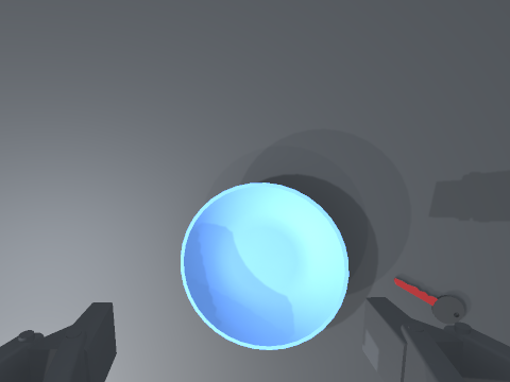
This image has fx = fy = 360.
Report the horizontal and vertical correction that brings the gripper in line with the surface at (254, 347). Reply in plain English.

Go 2.2 centimetres right and 9.9 centimetres down.

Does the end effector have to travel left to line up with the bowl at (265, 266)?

no

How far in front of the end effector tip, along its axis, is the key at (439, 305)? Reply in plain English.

Still 12.7 centimetres.

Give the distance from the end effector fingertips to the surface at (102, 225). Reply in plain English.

Estimated at 23.9 centimetres.

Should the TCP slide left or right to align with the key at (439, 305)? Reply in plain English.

Right, no doubt.

